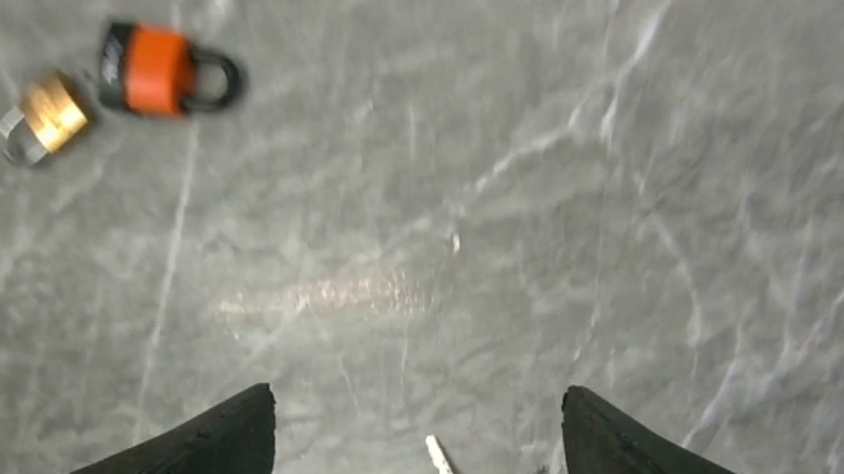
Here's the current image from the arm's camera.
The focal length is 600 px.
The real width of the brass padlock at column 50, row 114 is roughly 3.6 cm.
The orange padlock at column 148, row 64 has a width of 4.3 cm.
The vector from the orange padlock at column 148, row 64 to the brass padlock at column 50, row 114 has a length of 7.3 cm.
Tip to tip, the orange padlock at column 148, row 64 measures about 7.3 cm.
